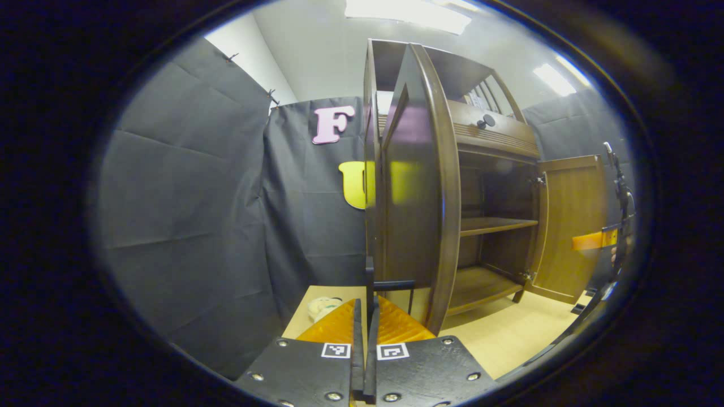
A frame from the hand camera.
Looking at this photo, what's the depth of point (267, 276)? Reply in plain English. That's 976 millimetres.
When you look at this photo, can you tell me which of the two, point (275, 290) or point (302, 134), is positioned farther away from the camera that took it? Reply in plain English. Point (302, 134) is deeper.
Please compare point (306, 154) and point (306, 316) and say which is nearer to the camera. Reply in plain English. Point (306, 316) is in front.
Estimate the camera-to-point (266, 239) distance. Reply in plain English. It's 1011 millimetres away.
